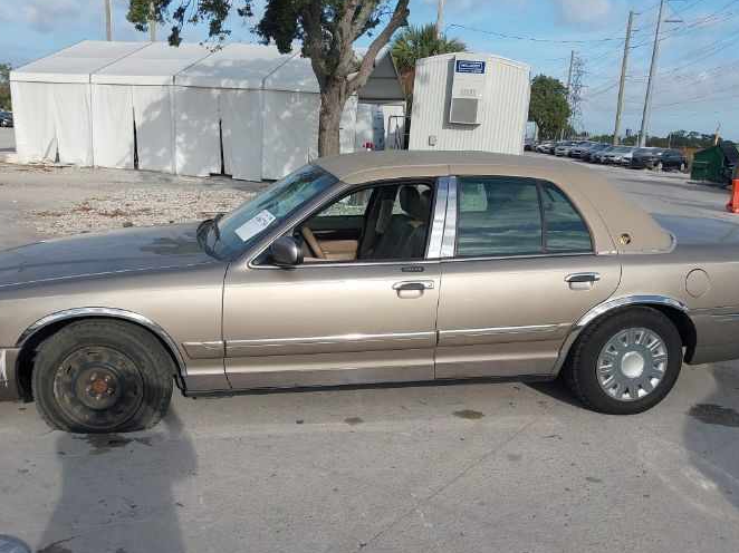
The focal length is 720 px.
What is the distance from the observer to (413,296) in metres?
4.12

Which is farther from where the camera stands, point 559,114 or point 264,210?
point 559,114

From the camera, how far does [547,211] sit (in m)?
4.47

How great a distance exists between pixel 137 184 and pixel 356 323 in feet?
51.3

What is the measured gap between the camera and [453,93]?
1613 centimetres

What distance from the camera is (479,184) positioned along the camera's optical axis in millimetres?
4400

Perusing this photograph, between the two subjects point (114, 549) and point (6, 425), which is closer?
point (114, 549)

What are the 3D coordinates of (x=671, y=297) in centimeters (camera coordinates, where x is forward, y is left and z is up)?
(449, -187, -13)

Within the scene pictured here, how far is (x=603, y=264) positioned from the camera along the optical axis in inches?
174

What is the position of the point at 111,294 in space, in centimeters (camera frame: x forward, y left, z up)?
(387, 139, -10)

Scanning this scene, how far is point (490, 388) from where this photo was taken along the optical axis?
5023mm

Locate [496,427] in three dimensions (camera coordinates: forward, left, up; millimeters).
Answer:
(4395, -776, -927)

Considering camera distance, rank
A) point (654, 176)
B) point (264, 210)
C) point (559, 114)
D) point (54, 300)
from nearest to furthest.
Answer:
point (54, 300)
point (264, 210)
point (654, 176)
point (559, 114)

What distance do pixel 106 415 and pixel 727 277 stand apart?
3871 mm

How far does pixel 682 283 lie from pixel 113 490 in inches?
138

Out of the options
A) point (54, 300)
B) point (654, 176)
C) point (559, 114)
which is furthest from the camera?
point (559, 114)

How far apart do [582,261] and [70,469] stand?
3.12 metres

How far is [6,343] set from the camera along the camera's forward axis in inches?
151

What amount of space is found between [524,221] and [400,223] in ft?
2.57

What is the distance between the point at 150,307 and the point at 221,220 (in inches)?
46.3

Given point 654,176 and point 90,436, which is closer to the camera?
point 90,436

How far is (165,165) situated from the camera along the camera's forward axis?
2130cm

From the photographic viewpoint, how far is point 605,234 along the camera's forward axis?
14.8ft
